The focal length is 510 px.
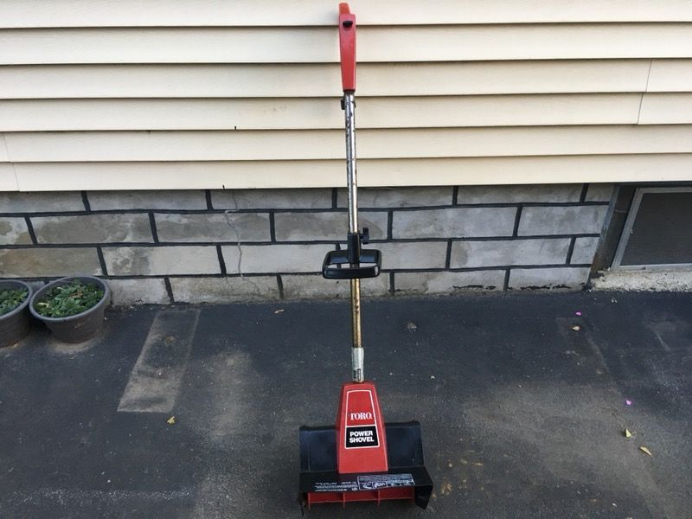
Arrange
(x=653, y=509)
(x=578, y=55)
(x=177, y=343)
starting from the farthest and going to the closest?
(x=177, y=343)
(x=578, y=55)
(x=653, y=509)

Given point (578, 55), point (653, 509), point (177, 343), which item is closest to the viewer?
point (653, 509)

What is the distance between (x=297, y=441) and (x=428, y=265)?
1327 mm

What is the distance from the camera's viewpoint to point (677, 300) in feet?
10.3

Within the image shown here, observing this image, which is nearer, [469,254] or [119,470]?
[119,470]

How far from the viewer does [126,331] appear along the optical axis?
2900 millimetres

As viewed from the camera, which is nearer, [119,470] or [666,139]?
[119,470]

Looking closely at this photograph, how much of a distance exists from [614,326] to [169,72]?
2.72 m

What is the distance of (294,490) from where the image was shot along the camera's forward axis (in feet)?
6.70

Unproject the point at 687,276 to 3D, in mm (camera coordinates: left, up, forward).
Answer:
(-2152, -106, 3207)

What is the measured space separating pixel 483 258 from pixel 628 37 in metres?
1.33

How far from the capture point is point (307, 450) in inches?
76.5

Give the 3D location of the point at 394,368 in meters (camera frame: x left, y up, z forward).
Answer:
(-0.25, -0.56, 2.63)

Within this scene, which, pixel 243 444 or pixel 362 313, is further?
pixel 362 313

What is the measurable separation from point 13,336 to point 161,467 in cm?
127

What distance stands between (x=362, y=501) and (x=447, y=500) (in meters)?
0.36

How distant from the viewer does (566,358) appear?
8.80ft

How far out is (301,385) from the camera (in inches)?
99.7

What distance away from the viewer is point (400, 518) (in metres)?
1.94

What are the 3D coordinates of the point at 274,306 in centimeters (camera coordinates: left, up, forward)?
(44, -29, 310)

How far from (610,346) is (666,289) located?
813 millimetres

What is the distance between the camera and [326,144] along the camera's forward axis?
2.58 meters

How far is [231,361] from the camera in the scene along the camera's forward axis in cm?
269
